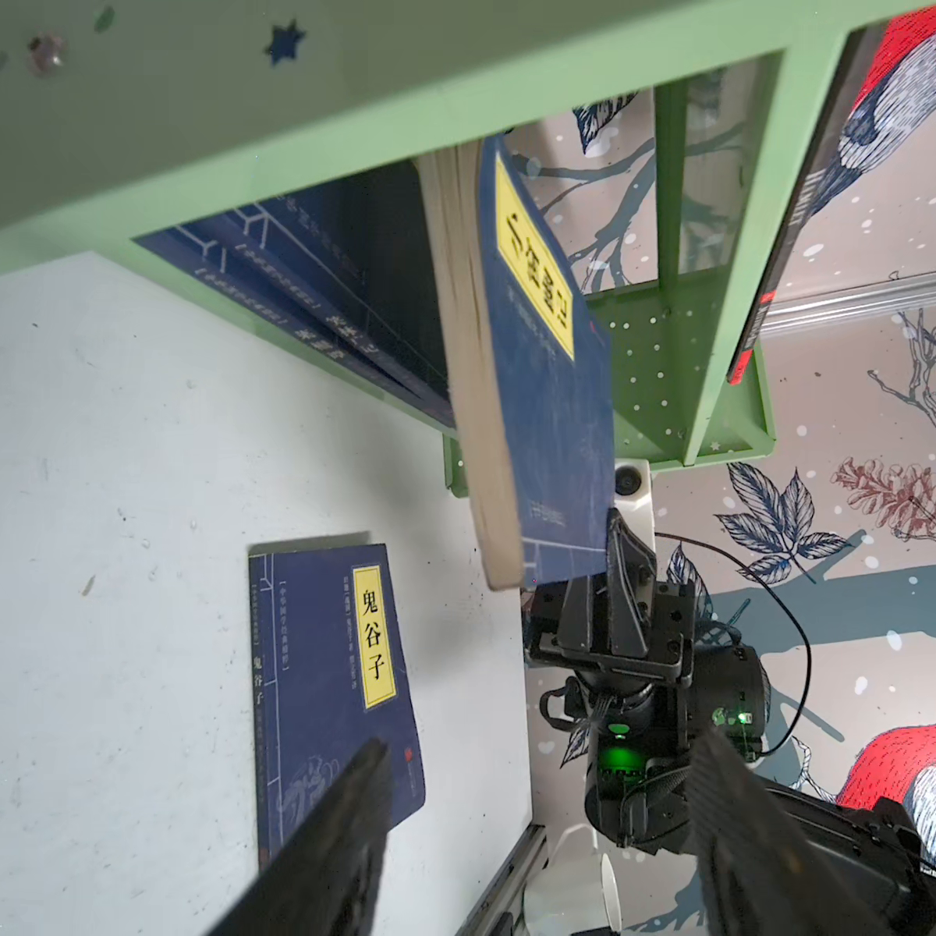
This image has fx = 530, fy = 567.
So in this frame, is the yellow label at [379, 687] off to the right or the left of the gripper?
left
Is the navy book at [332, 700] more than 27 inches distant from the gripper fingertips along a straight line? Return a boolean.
false
